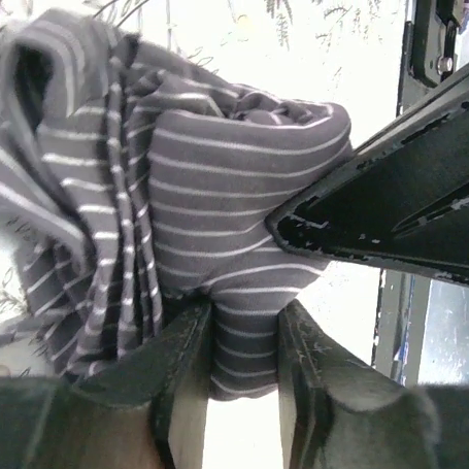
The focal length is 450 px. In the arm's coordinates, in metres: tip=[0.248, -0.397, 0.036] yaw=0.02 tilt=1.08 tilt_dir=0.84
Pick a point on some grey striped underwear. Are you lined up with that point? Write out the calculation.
Grey striped underwear: pixel (144, 157)
Where the gripper would land if lowered vertically: (194, 295)
Gap right in the image ≈ -0.038 m
Gap up in the image ≈ 0.049 m
Image right, in the arm's axes = (cos(yaw), sin(yaw)) = (cos(0.02), sin(0.02)) = (1.000, 0.020)
Image up, in the arm's axes = (-sin(yaw), cos(yaw)) = (-0.020, 1.000)
Move = gap right × image right + gap up × image up = -0.038 × (1.000, 0.020) + 0.049 × (-0.020, 1.000) = (-0.039, 0.048) m
Target = tip + move = (0.248, -0.397) + (-0.039, 0.048) = (0.209, -0.349) m
Length of the move = √((-0.039)² + 0.048²) = 0.062 m
Lined up (within 0.02 m)? 0.062 ≥ 0.02, so no
